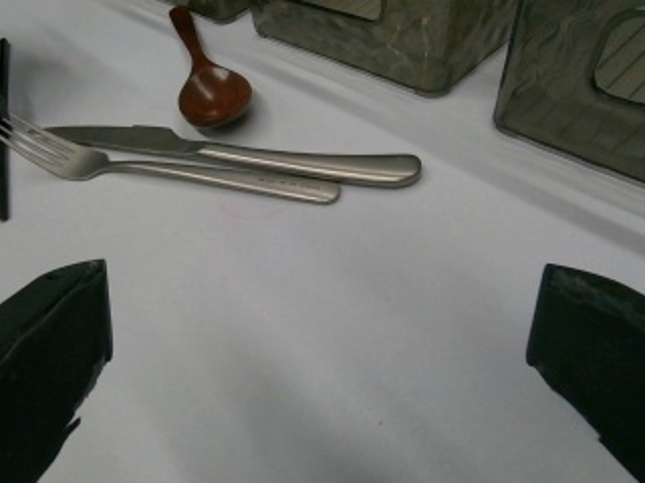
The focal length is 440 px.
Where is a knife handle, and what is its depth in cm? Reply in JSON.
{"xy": [369, 170], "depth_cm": 19.6}
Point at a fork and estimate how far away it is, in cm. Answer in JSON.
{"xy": [73, 162], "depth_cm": 24.5}
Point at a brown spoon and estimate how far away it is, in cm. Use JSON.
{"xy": [216, 93], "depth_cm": 23.3}
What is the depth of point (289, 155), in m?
0.211
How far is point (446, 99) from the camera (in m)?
0.222
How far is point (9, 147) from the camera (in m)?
0.275
